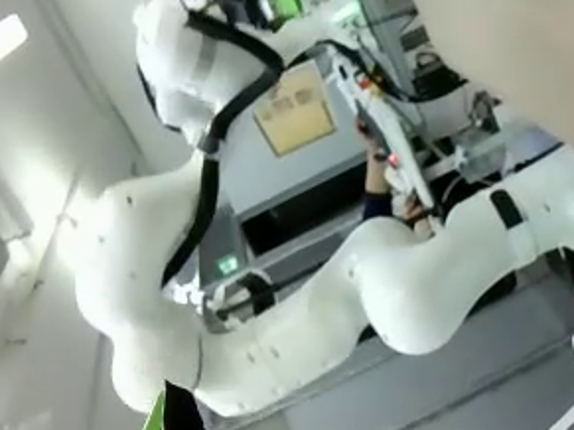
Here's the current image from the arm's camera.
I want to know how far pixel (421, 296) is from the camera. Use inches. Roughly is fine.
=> Looks like 32 inches.
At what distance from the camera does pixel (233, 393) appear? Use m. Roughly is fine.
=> I'd say 0.86 metres.
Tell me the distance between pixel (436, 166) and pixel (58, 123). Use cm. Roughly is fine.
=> It's about 323 centimetres.
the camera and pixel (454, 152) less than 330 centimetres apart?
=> yes
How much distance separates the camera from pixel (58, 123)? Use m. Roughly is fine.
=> Maybe 4.85 metres.
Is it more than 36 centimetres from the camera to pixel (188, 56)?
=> yes
